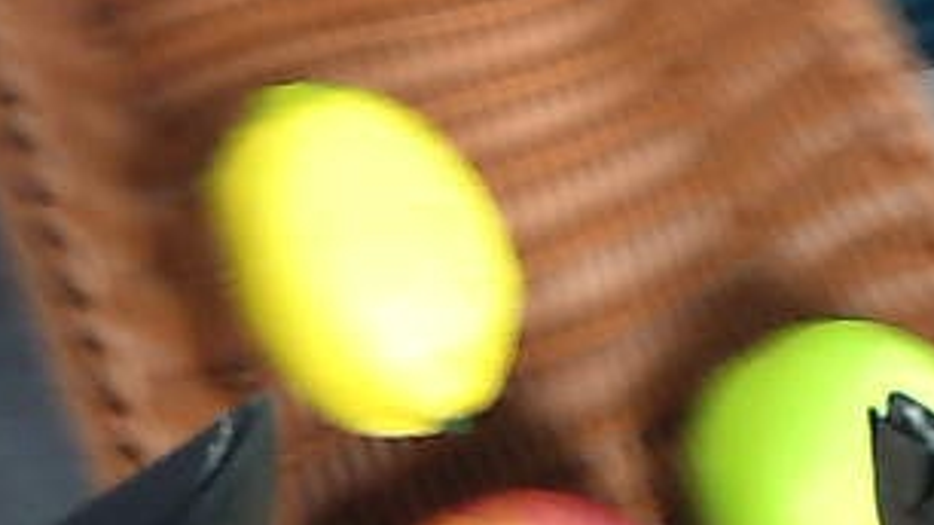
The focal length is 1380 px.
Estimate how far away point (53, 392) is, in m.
0.306
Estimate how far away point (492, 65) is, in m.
0.354
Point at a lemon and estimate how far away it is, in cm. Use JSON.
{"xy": [361, 236], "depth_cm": 26.9}
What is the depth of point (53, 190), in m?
0.260
